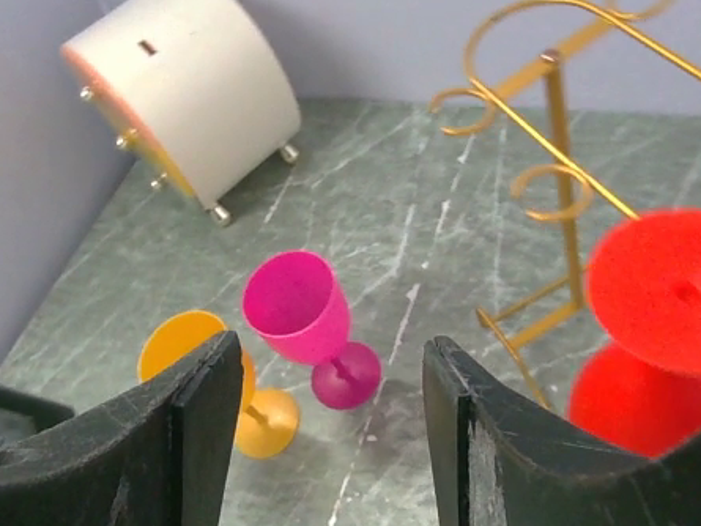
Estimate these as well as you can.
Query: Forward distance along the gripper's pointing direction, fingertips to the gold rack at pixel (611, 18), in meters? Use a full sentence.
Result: The along-axis distance from the fingertips to the gold rack at pixel (611, 18) works out to 0.233 meters.
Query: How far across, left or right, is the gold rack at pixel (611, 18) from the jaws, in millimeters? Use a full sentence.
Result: The arm's lateral step to align the jaws with the gold rack at pixel (611, 18) is 140 millimeters to the right.
